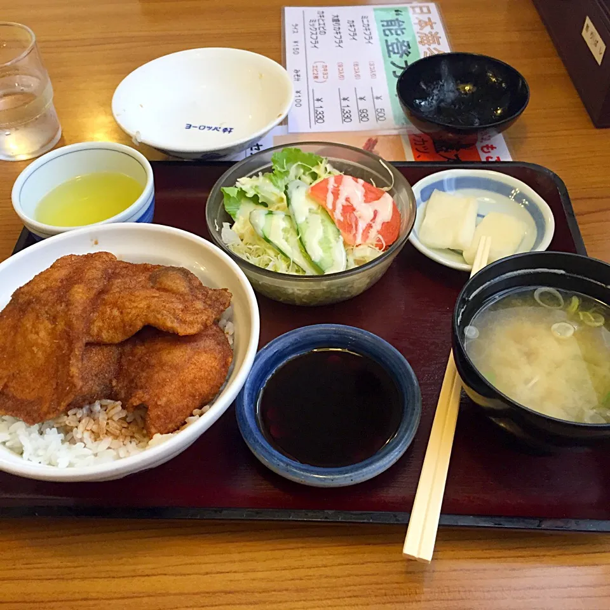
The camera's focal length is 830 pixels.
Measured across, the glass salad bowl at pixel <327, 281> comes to 5.1in.
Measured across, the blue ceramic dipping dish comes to 4.1in.
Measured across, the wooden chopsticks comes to 0.5in.
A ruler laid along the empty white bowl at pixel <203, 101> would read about 5.8in.
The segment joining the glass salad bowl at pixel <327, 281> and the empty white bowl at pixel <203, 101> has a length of 10.3in.
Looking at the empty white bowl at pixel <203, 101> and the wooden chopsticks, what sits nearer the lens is the wooden chopsticks.
